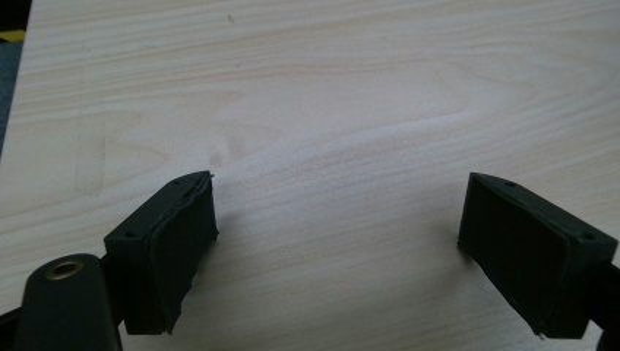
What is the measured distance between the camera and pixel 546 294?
0.064 meters

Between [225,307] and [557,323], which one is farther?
[225,307]

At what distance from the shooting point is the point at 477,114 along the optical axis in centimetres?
12.4

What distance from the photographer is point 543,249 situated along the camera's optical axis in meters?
0.064

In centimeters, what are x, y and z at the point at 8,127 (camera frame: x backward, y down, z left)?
(-12.2, -1.8, 11.7)

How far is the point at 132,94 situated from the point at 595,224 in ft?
0.580

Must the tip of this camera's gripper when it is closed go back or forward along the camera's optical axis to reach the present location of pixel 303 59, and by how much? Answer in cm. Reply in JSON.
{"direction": "forward", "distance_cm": 2.3}

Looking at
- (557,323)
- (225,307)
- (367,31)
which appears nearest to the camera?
(557,323)

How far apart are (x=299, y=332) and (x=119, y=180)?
8.1 cm

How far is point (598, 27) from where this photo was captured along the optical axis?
0.145 metres

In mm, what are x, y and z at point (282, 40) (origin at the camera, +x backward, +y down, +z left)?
(-141, -61, 12)

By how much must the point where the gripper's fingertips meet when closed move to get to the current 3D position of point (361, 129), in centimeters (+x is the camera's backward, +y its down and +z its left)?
(-0.8, -2.5, -1.0)

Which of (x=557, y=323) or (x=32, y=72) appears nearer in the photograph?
(x=557, y=323)

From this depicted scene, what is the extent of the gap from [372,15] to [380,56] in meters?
0.025

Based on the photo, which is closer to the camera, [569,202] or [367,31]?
[569,202]

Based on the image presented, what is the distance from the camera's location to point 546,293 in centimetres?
6.4

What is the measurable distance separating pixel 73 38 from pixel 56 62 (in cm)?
1.4

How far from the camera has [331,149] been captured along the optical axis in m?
0.118

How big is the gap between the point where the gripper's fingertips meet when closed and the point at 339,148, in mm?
18

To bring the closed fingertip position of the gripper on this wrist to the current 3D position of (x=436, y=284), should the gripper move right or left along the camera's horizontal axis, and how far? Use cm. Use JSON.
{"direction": "right", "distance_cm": 2.9}

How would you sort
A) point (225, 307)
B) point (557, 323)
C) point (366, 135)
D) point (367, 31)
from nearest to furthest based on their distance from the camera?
point (557, 323) → point (225, 307) → point (366, 135) → point (367, 31)

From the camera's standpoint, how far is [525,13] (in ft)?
0.490

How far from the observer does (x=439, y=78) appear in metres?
0.132

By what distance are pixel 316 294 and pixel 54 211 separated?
0.303 ft

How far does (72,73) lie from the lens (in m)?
0.132

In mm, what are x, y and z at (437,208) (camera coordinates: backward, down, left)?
(-108, 11, -43)

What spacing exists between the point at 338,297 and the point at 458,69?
106 millimetres
